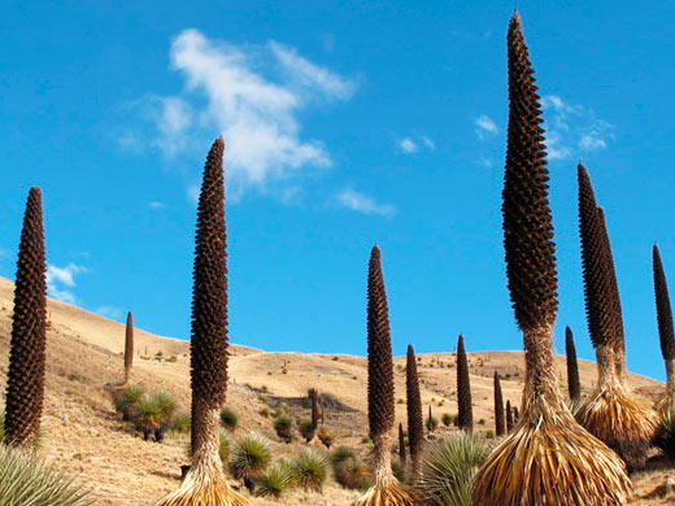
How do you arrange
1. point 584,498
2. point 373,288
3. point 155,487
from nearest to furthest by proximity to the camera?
point 584,498 → point 373,288 → point 155,487

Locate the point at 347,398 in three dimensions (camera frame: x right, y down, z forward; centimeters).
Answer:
(85, 1303, 6806)

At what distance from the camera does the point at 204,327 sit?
13.5 meters

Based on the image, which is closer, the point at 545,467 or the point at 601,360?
the point at 545,467

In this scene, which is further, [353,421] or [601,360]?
[353,421]

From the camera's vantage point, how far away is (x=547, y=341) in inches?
408

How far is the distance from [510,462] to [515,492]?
18.1 inches

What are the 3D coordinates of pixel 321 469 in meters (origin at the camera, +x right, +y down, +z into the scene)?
(-0.62, 8.13, 28.64)

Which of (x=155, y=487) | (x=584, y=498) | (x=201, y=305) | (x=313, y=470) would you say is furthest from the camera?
(x=313, y=470)

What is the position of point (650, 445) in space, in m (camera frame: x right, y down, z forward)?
(7.72, 4.75, 19.17)

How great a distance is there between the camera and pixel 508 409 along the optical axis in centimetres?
3991

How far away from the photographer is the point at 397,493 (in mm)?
14336

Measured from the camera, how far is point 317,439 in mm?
46869

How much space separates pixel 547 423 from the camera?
32.2 feet

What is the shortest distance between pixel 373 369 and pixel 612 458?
7027 millimetres

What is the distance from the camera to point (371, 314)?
16931 mm

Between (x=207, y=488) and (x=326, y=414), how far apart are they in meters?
46.8

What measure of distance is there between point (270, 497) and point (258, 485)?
0.57 m

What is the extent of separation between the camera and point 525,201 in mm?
10723

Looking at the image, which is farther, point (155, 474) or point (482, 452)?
point (155, 474)

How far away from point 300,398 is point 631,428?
46.6 meters

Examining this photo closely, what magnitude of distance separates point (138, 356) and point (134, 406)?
1629 inches

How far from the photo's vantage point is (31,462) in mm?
7533
